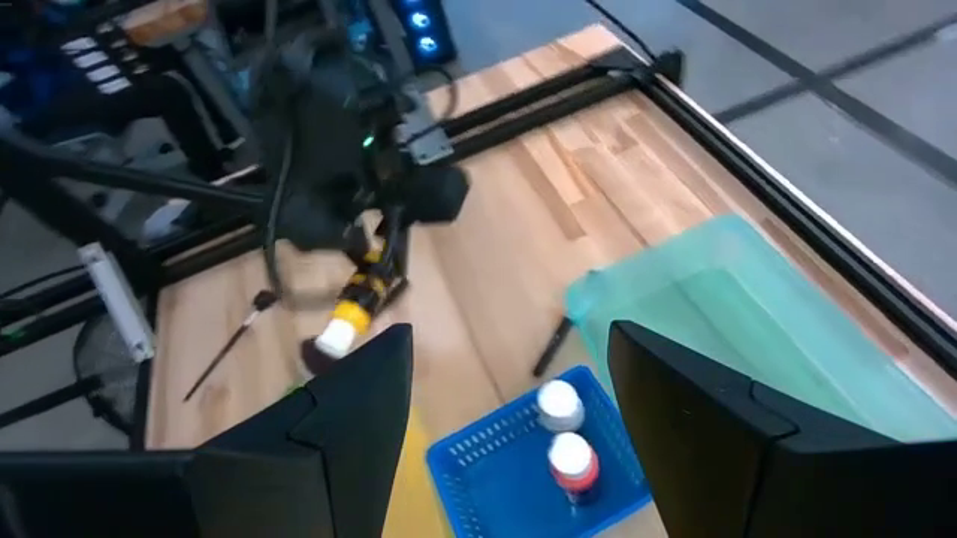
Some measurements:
How far away along the pointing direction is the blue basket near (500, 493) from the gripper fingertips? I need it in cm.
Approx. 22.5 centimeters.
In the wrist camera, up or down from the end effector centerline, how far is the blue basket near (500, 493)? I need it in cm.
27.3 centimeters down.
